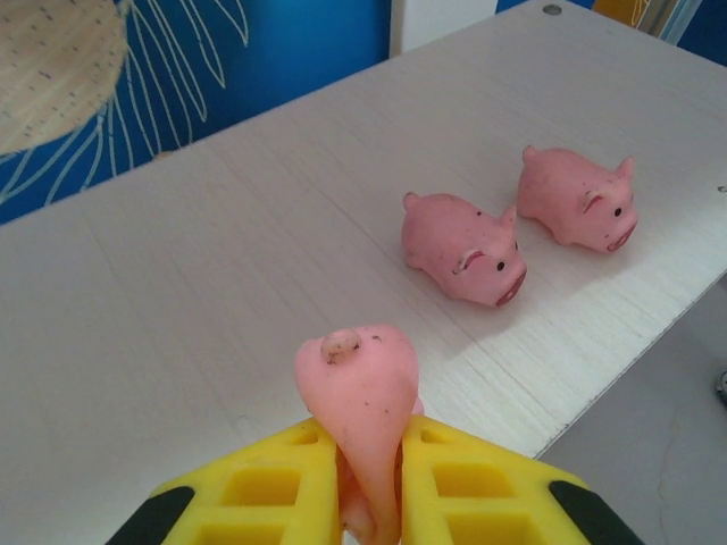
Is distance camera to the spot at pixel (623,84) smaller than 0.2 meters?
no
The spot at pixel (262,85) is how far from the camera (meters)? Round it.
The camera is separated from the spot at pixel (262,85) by 0.39 meters.
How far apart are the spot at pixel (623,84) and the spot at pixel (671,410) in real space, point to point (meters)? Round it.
distance from the spot at pixel (623,84) to the spot at pixel (671,410) is roughly 0.40 meters
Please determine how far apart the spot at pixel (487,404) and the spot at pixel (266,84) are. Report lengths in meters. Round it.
The real-world distance between the spot at pixel (487,404) and the spot at pixel (266,84) is approximately 0.35 meters.
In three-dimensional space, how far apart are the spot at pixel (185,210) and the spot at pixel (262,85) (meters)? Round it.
The distance separating the spot at pixel (185,210) and the spot at pixel (262,85) is roughly 0.24 meters.
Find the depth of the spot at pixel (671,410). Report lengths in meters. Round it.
In camera coordinates, the spot at pixel (671,410) has a depth of 0.49 meters.
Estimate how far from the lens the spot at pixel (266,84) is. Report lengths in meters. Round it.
Relative to the camera, the spot at pixel (266,84) sits at a depth of 0.39 meters.
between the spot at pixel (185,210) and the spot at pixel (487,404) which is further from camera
Of the spot at pixel (185,210) and the spot at pixel (487,404), the more remote from the camera is the spot at pixel (185,210).
